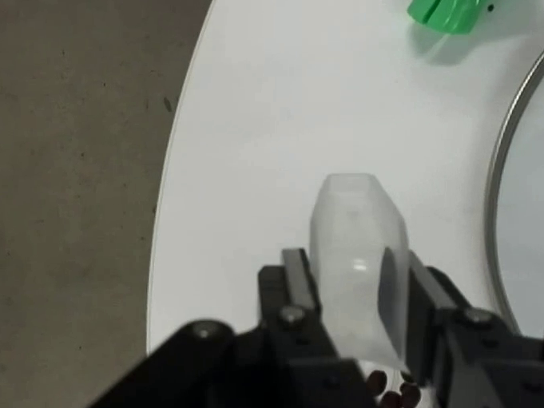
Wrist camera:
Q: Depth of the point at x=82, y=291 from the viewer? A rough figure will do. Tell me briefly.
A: The range from the camera to the point at x=82, y=291 is 110 centimeters.
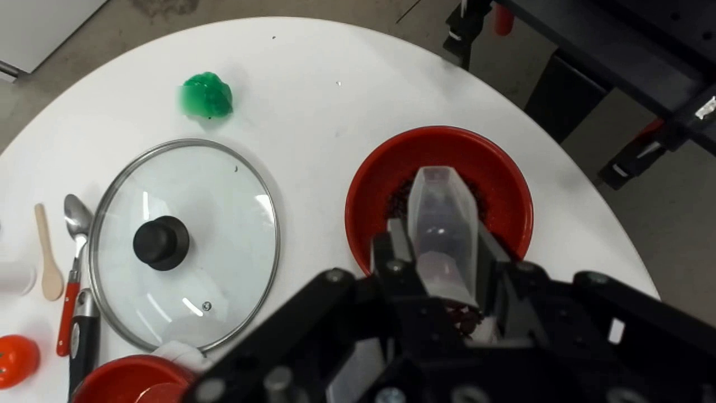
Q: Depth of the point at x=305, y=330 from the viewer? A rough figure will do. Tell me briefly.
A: The range from the camera to the point at x=305, y=330 is 10 centimeters.
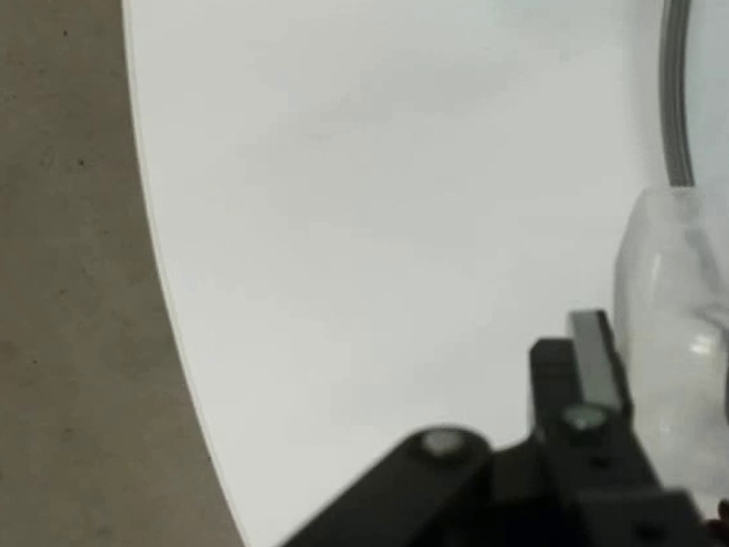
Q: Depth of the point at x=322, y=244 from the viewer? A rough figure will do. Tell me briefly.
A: The range from the camera to the point at x=322, y=244 is 28 centimeters.
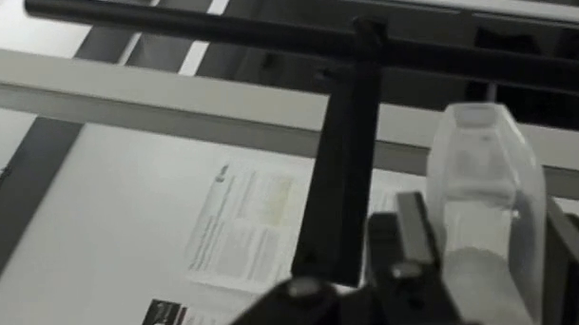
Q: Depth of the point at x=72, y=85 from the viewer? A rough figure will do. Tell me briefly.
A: The range from the camera to the point at x=72, y=85 is 94 centimeters.
